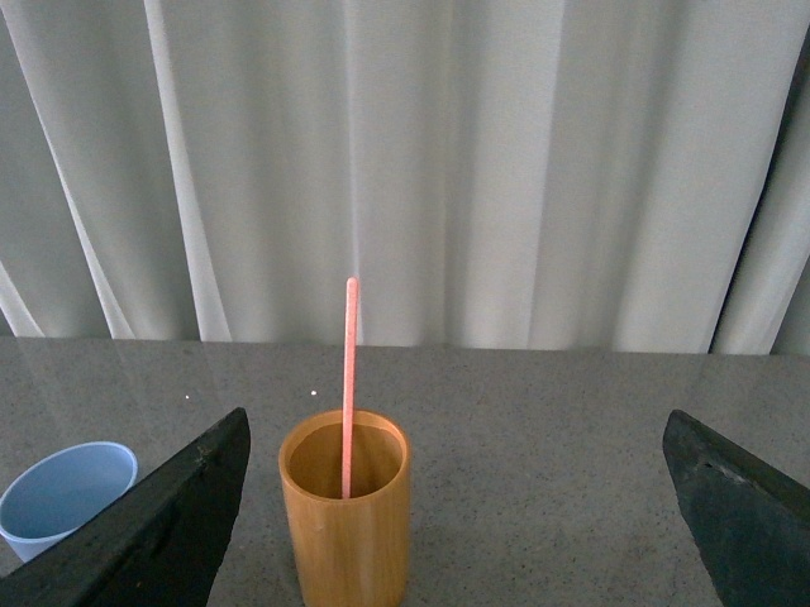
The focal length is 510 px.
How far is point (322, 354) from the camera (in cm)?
63.1
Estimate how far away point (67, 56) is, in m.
0.486
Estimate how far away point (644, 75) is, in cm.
48.7
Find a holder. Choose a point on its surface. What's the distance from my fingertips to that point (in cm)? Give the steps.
Where the fingertips would meet: pixel (445, 423), depth ≈ 10.0 cm
Holder: pixel (343, 516), depth ≈ 28.5 cm
Ahead = object depth − fingertip depth = 28.5 − 10.0 = 18.5 cm
Right of the fingertips ≈ -4.3 cm
Down from the fingertips ≈ 9.5 cm
Straight-line distance = √(ahead² + right² + down²) = √(18.5² + (-4.3)² + 9.5²) = 21.2 cm
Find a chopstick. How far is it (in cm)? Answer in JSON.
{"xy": [348, 380], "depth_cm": 33.5}
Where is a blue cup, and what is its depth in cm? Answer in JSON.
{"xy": [65, 496], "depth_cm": 35.2}
